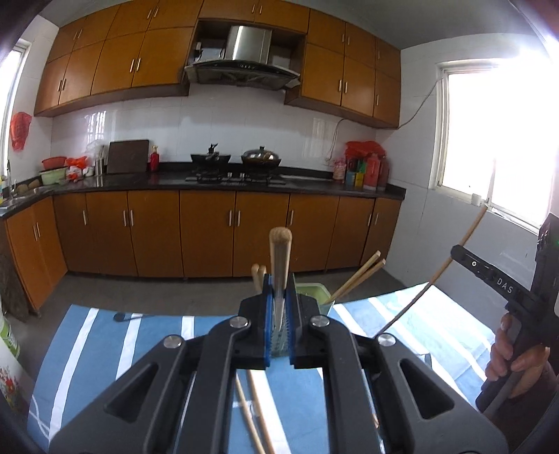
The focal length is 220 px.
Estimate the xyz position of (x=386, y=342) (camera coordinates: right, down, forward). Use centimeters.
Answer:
(3.9, 4.2, 6.3)

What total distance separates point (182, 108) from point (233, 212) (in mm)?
1087

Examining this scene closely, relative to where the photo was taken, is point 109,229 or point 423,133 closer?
point 109,229

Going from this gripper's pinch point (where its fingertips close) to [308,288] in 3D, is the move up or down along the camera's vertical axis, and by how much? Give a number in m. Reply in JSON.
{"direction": "down", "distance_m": 0.080}

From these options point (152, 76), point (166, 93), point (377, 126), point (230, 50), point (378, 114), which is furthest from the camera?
point (377, 126)

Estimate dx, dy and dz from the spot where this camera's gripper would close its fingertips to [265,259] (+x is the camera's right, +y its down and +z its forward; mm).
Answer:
(-102, 205, 1504)

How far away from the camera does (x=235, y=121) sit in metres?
1.713

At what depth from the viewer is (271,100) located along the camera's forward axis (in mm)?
1726

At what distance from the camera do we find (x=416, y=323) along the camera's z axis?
486 millimetres

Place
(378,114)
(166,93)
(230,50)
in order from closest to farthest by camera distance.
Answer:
(230,50) → (166,93) → (378,114)

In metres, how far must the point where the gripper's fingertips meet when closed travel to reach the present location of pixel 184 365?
0.079

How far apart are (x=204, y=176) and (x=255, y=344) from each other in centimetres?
157.5

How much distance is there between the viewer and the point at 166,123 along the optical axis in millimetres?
1534

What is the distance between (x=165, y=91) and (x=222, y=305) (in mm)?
1704

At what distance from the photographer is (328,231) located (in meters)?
1.701

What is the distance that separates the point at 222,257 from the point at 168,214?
0.495 metres

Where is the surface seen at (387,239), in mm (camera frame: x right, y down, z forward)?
(1079, 110, 1945)

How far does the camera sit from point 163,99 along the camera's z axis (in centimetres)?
144.4

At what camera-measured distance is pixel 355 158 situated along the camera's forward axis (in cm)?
200.5

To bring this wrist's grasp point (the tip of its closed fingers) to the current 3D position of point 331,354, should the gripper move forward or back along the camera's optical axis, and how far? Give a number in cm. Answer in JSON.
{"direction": "back", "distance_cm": 7.0}

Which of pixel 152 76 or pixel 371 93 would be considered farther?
pixel 371 93

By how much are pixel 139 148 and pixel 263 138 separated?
44.74 inches

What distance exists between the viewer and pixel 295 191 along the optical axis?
58.98 inches

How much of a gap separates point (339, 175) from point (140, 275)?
202.2 centimetres

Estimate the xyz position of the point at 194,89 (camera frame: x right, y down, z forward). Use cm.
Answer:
(-73.9, -121.4, 150.0)

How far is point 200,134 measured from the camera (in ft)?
5.457

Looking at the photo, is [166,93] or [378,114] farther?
[378,114]
